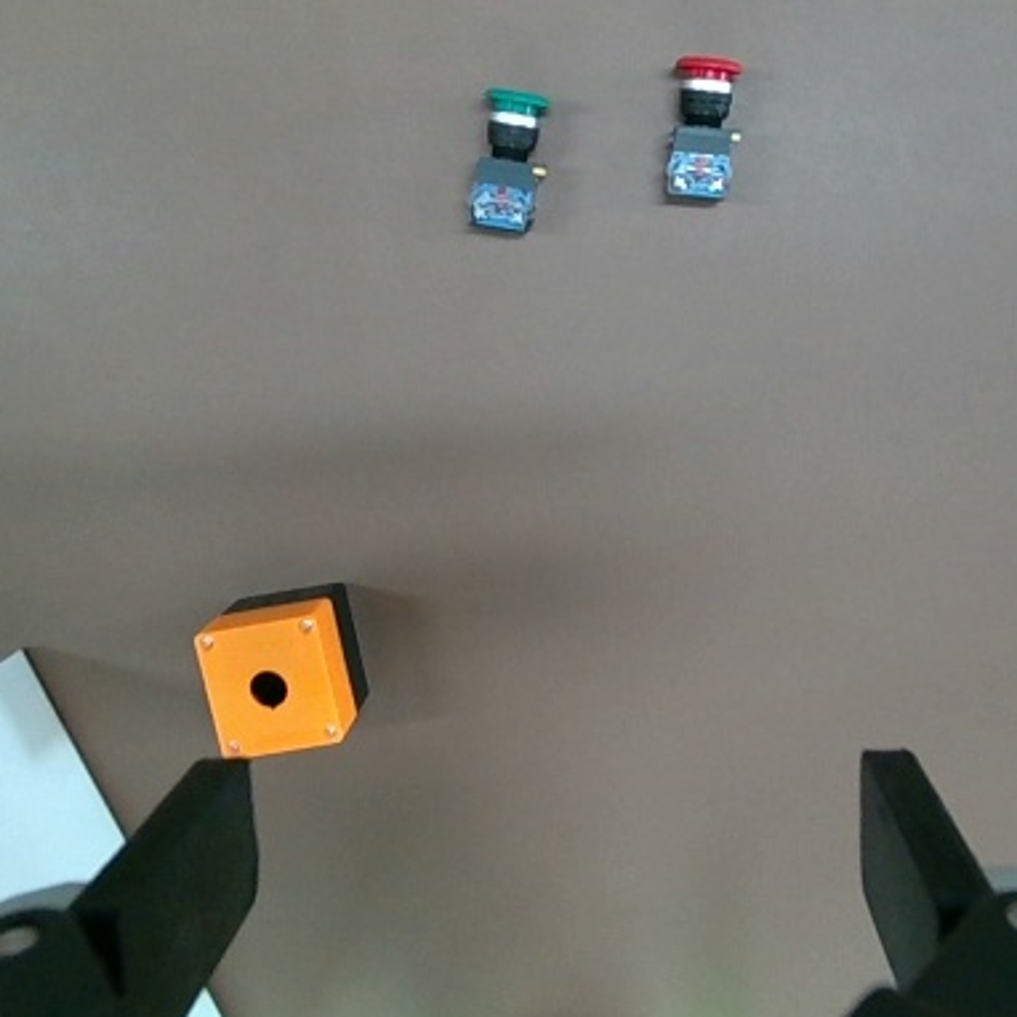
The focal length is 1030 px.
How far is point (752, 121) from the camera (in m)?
0.606
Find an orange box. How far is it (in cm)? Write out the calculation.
Pixel: (280, 656)
Endpoints: (207, 689), (358, 656)
Size in the image = √((358 − 207)² + (689 − 656)²) = 155 px
Physical size ≈ 8.6 cm
Distance from the camera = focal length × physical size ÷ size in the image = 1030 × 8.6 ÷ 155 = 57.1 cm
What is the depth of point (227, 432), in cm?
63.3
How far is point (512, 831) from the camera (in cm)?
66.7
